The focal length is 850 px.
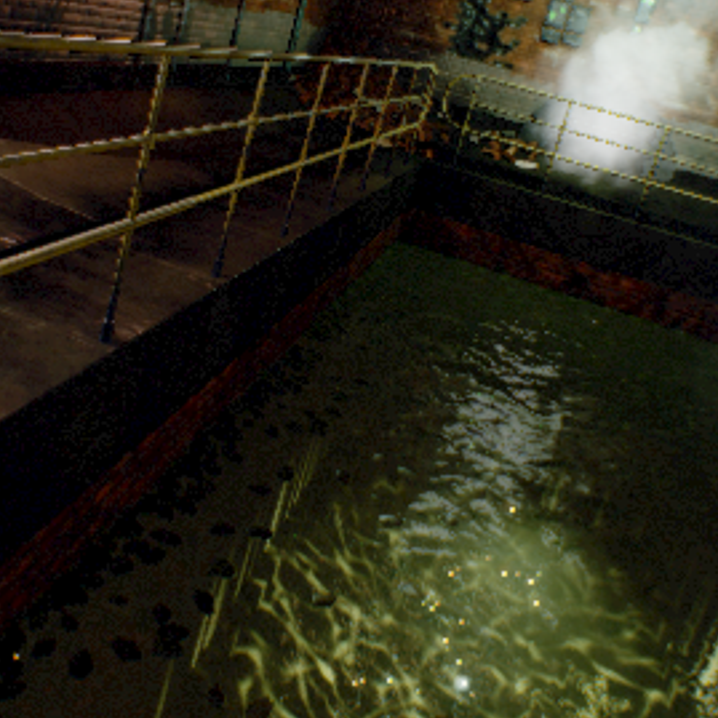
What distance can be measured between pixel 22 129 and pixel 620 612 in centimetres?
955

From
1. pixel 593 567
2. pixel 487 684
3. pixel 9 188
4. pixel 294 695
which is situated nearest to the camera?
pixel 9 188

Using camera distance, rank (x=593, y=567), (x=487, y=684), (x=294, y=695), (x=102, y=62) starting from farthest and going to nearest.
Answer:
1. (x=593, y=567)
2. (x=487, y=684)
3. (x=294, y=695)
4. (x=102, y=62)

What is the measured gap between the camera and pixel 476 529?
12.6 metres

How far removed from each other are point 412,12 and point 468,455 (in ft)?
22.7

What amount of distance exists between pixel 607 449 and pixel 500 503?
1.67 meters

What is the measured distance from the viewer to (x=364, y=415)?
1304 centimetres

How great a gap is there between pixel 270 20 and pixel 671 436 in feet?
25.3

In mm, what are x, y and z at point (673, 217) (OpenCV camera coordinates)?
(4394, -2052, 12028)

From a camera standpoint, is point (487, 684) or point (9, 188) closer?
point (9, 188)

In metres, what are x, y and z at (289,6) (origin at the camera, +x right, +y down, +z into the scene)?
(-0.95, -4.82, 10.96)

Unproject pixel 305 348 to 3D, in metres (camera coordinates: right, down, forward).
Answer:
(-0.52, -0.15, 8.26)

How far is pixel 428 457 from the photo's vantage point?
42.7 feet

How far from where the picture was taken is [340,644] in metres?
9.93

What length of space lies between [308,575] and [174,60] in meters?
6.04

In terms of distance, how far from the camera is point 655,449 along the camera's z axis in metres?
12.2

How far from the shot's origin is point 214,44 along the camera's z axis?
9.07m

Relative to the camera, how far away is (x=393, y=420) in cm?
1296

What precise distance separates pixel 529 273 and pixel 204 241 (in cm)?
719

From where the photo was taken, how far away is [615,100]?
41.7 feet

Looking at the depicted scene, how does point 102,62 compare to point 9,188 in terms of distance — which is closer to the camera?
point 9,188

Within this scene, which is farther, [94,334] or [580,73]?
[580,73]

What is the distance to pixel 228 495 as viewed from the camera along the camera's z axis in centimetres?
720
